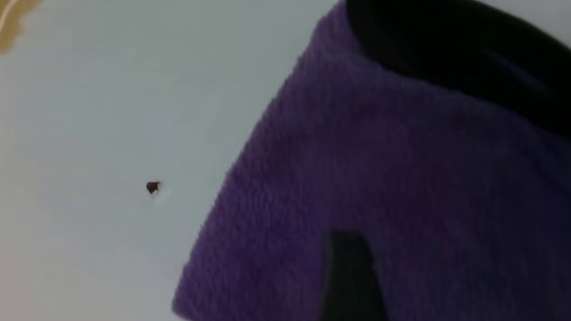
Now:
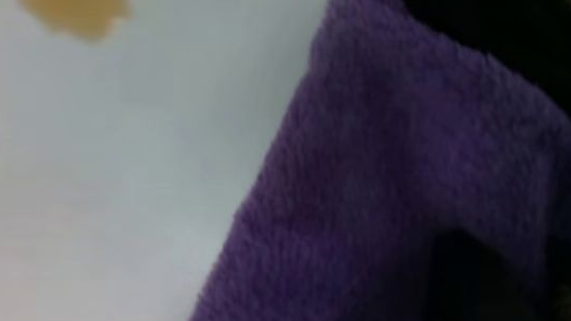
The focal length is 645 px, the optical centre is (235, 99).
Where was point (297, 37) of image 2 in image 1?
[125, 12]
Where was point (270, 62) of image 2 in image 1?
[112, 32]
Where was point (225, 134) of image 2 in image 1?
[95, 86]
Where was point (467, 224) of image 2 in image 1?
moved
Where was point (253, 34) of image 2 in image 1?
[97, 17]
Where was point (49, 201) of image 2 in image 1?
out of view
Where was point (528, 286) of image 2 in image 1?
on the gripper
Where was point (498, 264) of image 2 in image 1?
on the gripper
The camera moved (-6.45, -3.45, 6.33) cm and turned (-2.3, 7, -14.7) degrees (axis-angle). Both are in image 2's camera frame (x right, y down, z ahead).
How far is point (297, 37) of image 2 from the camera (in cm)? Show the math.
Same point in image 1: (125, 12)
Lens distortion: small
Corrected for the turn = (125, 12) rotated by (2.3, -7, 14.7) degrees = (72, -53)
Shift in x = 72 − 297 = -225 px
Pixels from centre = 72 − 235 = -163 px
Depth = (focal length × move right − pixels from centre × move ahead) ÷ shift = (645 × (-6.45) − (-163) × 6.33) ÷ (-225) = (-4160.25 − (-1031.79)) ÷ (-225) = -3128.46 ÷ (-225) = 13.9 cm
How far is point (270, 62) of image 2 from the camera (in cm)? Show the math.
Same point in image 1: (112, 32)
Lens distortion: small
Corrected for the turn = (112, 32) rotated by (2.3, -7, 14.7) degrees = (53, -37)
Shift in x = 53 − 270 = -217 px
Pixels from centre = 53 − 235 = -182 px
Depth = (focal length × move right − pixels from centre × move ahead) ÷ shift = (645 × (-6.45) − (-182) × 6.33) ÷ (-217) = (-4160.25 − (-1152.06)) ÷ (-217) = -3008.19 ÷ (-217) = 13.9 cm
